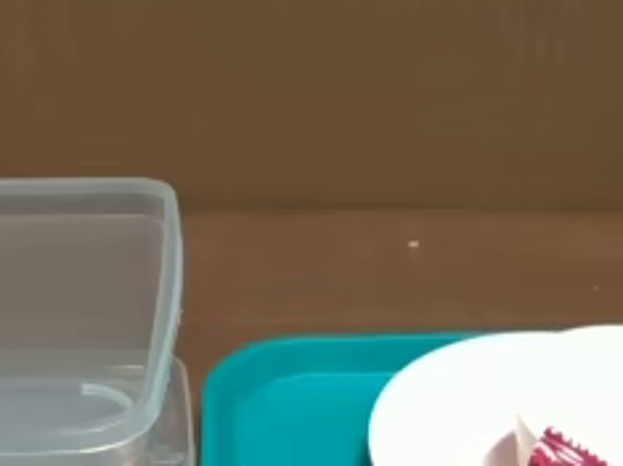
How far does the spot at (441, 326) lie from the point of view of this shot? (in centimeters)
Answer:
Around 47.7 centimetres.
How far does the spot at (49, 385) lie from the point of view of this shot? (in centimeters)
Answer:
Around 40.2 centimetres.
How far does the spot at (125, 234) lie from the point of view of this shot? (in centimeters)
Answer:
Around 38.2 centimetres.
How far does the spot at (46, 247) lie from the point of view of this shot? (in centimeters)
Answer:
Around 38.4 centimetres.
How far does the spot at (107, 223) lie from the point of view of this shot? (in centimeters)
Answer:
Around 38.0 centimetres.
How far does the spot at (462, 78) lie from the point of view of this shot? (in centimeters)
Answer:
Around 59.3 centimetres.
